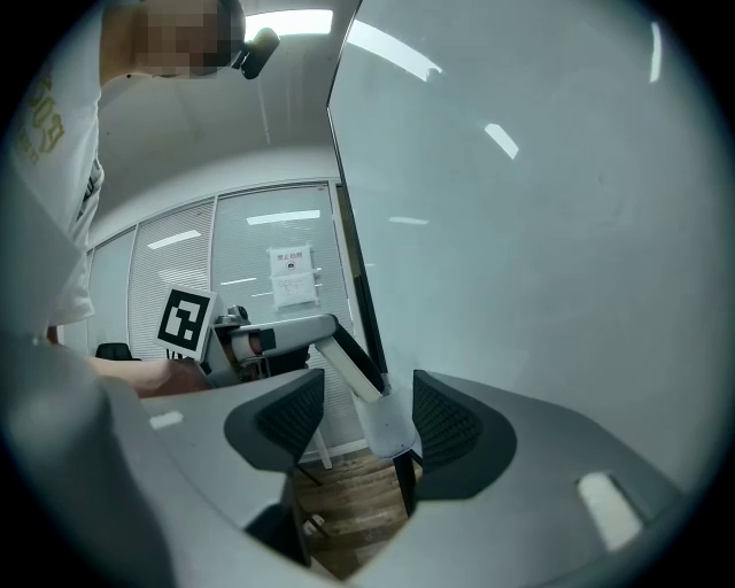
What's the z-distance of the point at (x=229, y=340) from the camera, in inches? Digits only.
5.4

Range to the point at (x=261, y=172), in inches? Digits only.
51.7

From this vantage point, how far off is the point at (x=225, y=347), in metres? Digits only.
0.135

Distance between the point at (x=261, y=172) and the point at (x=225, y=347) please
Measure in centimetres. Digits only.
189.3

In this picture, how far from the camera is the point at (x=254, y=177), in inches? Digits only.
50.8

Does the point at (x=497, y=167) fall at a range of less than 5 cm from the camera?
No

